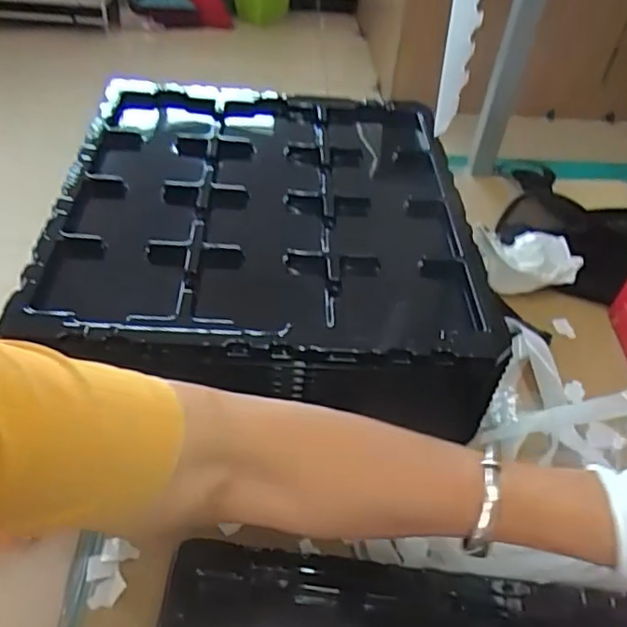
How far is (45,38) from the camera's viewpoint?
2.425 meters

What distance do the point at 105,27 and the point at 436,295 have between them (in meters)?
2.345

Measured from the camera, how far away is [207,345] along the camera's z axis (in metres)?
0.388

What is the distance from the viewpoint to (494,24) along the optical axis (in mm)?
744

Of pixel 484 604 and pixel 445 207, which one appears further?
pixel 445 207

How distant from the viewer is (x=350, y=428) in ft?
1.092

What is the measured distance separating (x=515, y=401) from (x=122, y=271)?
34.2cm

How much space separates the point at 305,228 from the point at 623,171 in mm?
594

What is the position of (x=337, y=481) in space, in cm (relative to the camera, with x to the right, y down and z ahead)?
(1.2, 8.6, 31.6)

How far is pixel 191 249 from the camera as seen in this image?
0.457 meters

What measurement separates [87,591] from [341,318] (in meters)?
0.304

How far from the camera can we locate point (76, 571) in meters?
0.425

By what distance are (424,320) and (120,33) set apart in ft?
7.810

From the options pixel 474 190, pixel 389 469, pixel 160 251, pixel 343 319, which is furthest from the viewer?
pixel 474 190

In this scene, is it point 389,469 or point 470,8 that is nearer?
point 389,469

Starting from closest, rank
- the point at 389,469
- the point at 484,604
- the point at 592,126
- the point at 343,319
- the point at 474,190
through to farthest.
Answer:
the point at 389,469 → the point at 484,604 → the point at 343,319 → the point at 474,190 → the point at 592,126

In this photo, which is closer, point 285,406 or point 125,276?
point 285,406

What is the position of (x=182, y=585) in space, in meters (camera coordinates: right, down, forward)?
(-0.082, 0.171, 0.384)

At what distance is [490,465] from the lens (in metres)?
0.327

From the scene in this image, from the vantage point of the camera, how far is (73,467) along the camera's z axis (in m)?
0.253

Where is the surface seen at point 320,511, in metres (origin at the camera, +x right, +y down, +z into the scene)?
(0.004, 0.104, 0.324)

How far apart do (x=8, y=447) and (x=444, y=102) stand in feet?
1.183

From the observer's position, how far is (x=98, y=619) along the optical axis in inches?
15.93
